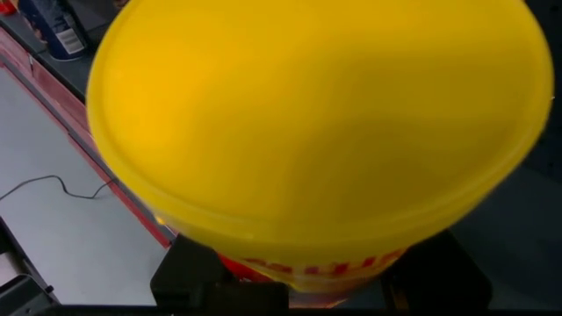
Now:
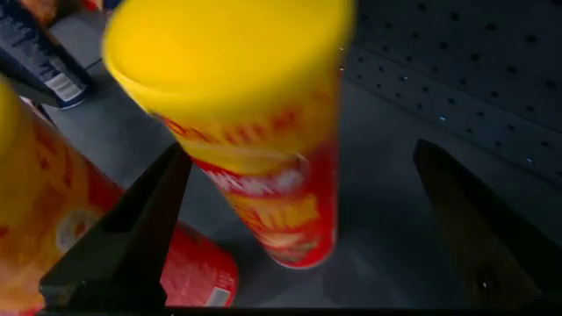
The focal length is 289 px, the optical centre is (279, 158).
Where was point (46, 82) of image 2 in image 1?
[57, 34]
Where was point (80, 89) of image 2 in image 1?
[83, 46]
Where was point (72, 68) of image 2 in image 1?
[79, 27]
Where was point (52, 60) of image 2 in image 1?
[65, 15]
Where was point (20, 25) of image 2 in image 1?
out of view
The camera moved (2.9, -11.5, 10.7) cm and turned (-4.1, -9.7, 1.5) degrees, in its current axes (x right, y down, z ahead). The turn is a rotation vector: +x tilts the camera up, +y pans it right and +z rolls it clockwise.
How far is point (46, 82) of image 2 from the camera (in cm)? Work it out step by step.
Match in image 1: (57, 34)
Lens distortion: small
Corrected for the turn = (57, 34) rotated by (4.1, 9.7, -1.5) degrees = (118, 28)
Disparity in x = 118 - 46 = 72 px
Pixels from centre = 118 - 279 = -161 px
Depth = (focal length * move right - pixels from centre * move ahead) / disparity = (289 * 2.9 - (-161) * 10.7) / 72 = (838.1 - (-1722.7)) / 72 = 2560.8 / 72 = 35.6 cm
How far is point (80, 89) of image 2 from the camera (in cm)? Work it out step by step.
Match in image 1: (83, 46)
Lens distortion: small
Corrected for the turn = (83, 46) rotated by (4.1, 9.7, -1.5) degrees = (141, 38)
Disparity in x = 141 - 80 = 61 px
Pixels from centre = 141 - 279 = -138 px
Depth = (focal length * move right - pixels from centre * move ahead) / disparity = (289 * 2.9 - (-138) * 10.7) / 61 = (838.1 - (-1476.6)) / 61 = 2314.7 / 61 = 37.9 cm
